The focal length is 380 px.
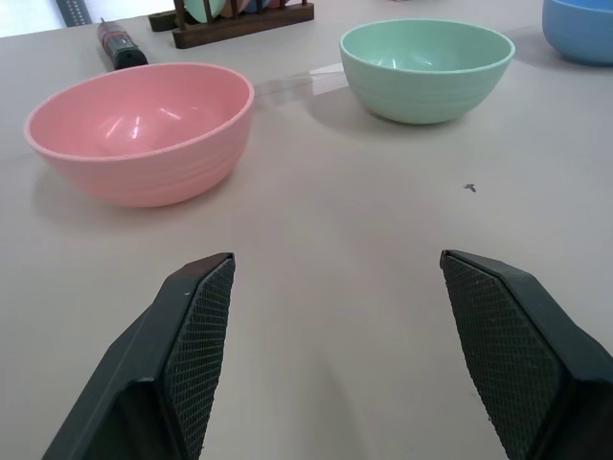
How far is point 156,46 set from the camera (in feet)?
1.738

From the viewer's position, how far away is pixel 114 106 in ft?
0.936

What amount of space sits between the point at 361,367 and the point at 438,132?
216 millimetres

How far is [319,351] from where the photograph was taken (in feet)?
0.544

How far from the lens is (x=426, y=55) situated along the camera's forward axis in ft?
1.203

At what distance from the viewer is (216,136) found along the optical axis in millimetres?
210

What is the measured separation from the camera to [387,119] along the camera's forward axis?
1.074 ft

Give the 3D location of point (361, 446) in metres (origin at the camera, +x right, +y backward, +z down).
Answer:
(0.019, -0.134, 0.076)

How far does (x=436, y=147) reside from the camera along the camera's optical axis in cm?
28.8

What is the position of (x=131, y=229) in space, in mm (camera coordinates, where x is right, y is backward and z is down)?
(-108, -234, -2)

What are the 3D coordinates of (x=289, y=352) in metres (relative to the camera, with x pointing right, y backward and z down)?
(-0.007, -0.166, 0.053)

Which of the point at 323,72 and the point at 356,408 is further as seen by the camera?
the point at 323,72

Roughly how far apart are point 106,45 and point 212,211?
34.2cm

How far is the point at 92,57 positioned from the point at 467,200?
0.516 meters

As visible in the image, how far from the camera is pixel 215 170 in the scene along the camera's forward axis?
23.4cm

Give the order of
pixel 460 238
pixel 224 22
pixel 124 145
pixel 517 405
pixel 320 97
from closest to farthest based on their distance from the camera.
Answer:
pixel 517 405, pixel 460 238, pixel 124 145, pixel 320 97, pixel 224 22

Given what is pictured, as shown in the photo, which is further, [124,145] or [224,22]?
[224,22]

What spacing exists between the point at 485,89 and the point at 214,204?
0.695 ft

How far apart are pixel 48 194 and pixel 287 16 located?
0.437 meters

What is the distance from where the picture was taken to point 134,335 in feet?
0.209

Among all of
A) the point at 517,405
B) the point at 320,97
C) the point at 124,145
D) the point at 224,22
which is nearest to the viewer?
the point at 517,405

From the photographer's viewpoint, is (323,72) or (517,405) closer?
(517,405)

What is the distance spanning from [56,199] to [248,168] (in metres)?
0.137
